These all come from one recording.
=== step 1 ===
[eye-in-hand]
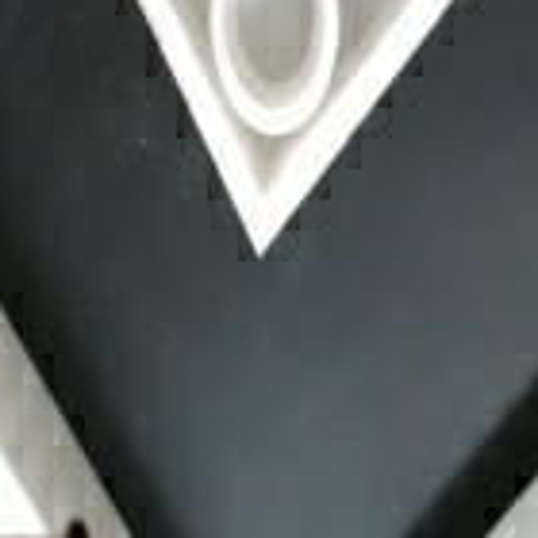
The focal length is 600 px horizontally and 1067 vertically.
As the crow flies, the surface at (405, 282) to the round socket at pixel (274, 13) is 2.6 in.
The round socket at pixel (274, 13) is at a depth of 6.9 in.
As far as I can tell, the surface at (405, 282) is 7.7 in from the camera.
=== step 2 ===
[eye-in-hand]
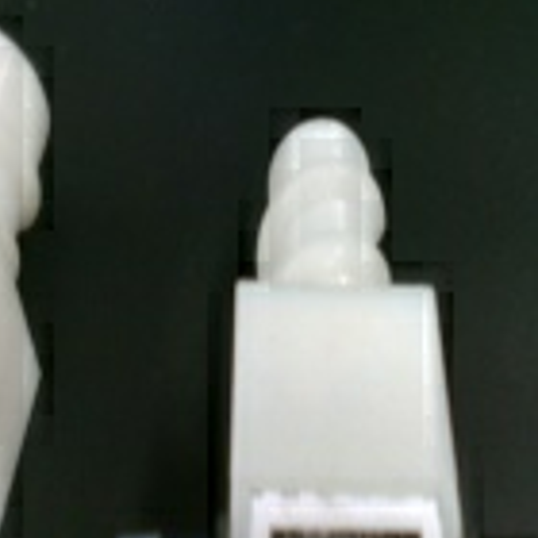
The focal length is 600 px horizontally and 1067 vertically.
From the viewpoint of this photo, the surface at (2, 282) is 3.9 in away.
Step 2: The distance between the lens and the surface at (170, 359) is 4.7 in.
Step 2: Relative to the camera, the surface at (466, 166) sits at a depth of 5.5 in.
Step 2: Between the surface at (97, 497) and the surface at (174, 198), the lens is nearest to the surface at (97, 497).
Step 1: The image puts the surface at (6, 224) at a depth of 7.6 in.
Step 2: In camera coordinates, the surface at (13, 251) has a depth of 4.3 in.
